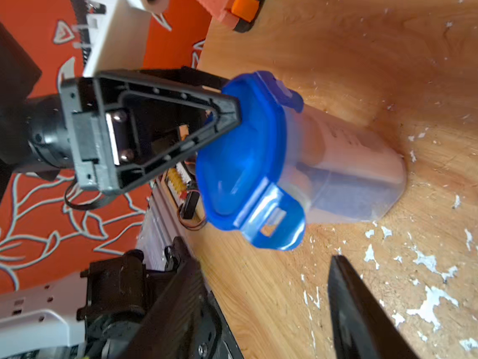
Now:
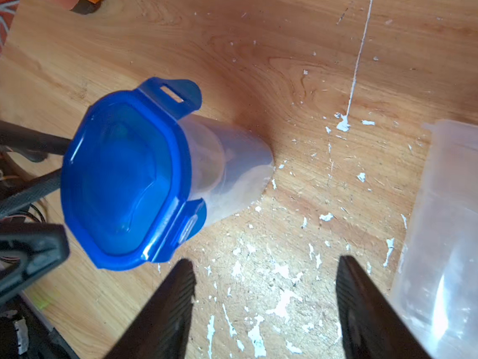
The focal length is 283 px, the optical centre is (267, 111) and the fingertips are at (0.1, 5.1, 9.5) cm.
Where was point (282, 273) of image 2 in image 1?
[427, 264]
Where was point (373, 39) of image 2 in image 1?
out of view
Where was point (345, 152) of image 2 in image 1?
out of view
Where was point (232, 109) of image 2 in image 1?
[362, 84]
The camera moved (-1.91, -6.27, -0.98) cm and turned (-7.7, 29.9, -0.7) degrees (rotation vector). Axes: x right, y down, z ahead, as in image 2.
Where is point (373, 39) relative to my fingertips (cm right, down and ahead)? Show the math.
In image 1: out of view, so can't triangulate
Estimated depth ≈ 24.9 cm
Right of the camera ≈ 9.3 cm
Down from the camera ≈ -5.9 cm
Offset = (right, down, depth) - fingertips = (9.3, -5.9, 24.9) - (0.1, 5.1, 9.5) = (9.2, -11.0, 15.4) cm
Would the fingertips close on that exact spot? no
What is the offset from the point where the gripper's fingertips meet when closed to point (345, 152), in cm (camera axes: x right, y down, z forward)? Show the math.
In image 1: out of view, so can't triangulate
Estimated depth ≈ 24.6 cm
Right of the camera ≈ 6.8 cm
Down from the camera ≈ 3.3 cm
Offset = (right, down, depth) - fingertips = (6.8, 3.3, 24.6) - (0.1, 5.1, 9.5) = (6.7, -1.8, 15.1) cm
Would the fingertips close on that exact spot? no
